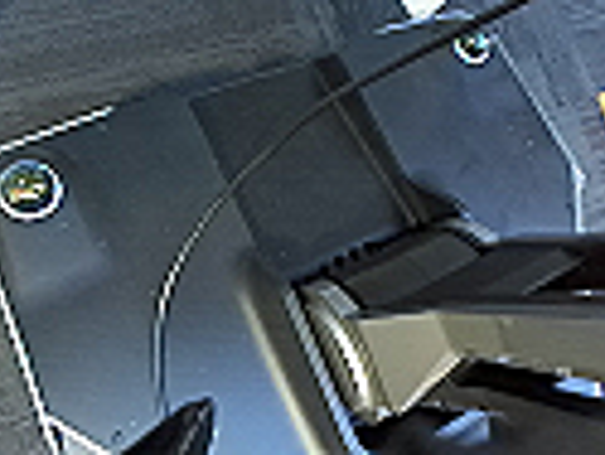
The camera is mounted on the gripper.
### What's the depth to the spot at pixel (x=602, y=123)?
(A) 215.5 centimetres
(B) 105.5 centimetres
(B) 105.5 centimetres

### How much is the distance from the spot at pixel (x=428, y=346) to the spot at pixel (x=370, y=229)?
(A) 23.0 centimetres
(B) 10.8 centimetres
(A) 23.0 centimetres

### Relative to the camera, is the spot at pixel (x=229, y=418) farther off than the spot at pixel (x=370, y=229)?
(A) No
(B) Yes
(A) No

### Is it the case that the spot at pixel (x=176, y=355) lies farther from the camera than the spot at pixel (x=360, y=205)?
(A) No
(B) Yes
(A) No

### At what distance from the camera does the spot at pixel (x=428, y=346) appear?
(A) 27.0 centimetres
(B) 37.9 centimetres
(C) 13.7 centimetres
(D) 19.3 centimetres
(A) 27.0 centimetres

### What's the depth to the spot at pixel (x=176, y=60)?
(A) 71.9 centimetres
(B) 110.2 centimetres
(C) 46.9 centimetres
(A) 71.9 centimetres

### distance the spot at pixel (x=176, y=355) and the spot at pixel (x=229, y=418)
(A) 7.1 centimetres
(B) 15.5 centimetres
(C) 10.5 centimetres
(A) 7.1 centimetres

